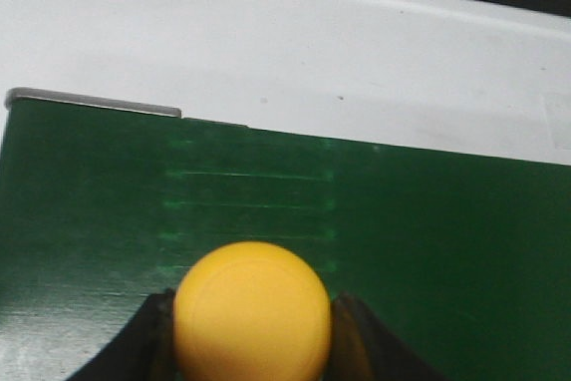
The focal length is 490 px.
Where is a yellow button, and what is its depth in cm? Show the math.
Pixel: (252, 327)
Edges: (173, 329), (331, 329)
Apparent size = 331 - 173 = 158 px
Actual size ≈ 3.7 cm
Depth = focal length × actual size / apparent size = 490 × 3.7 / 158 = 11.5 cm
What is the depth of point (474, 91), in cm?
36.1
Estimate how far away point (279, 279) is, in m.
0.115
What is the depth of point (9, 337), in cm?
19.3
